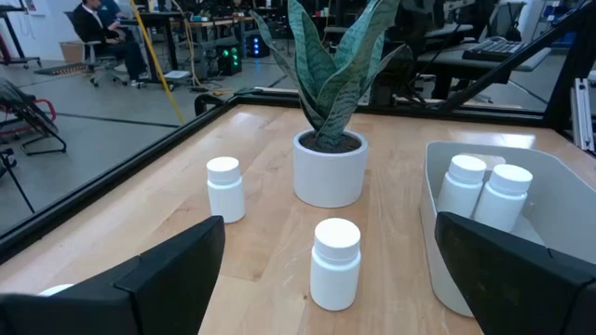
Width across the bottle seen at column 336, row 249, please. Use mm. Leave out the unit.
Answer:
38
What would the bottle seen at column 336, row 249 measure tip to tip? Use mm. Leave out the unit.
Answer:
79
